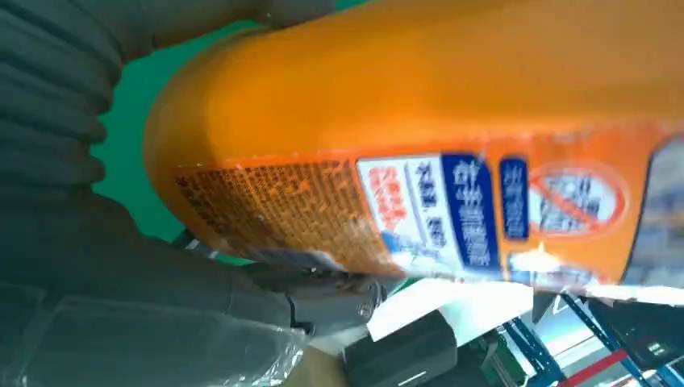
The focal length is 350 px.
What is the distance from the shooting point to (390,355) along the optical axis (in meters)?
0.798

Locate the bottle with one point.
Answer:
(420,104)
